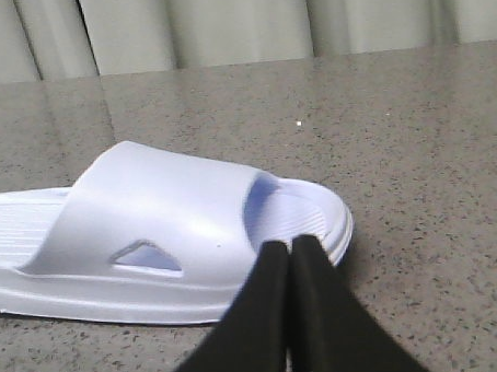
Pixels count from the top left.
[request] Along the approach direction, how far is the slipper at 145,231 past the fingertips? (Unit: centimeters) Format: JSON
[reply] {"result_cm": 10.4}
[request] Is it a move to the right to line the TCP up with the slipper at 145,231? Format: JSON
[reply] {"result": false}
